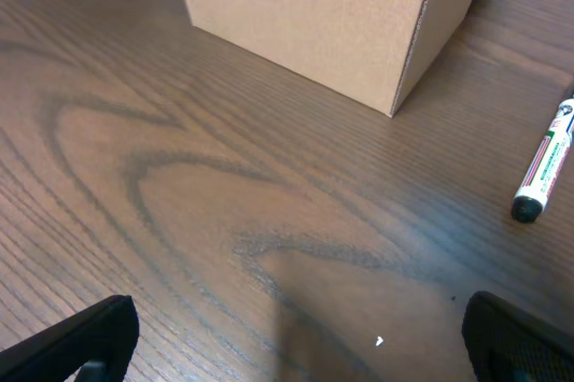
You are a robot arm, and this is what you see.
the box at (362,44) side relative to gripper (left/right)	Right.
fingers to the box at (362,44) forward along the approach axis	15 centimeters.
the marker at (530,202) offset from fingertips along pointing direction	10 centimeters.
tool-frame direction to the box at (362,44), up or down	Up.
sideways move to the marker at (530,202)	Right: 13 centimeters.
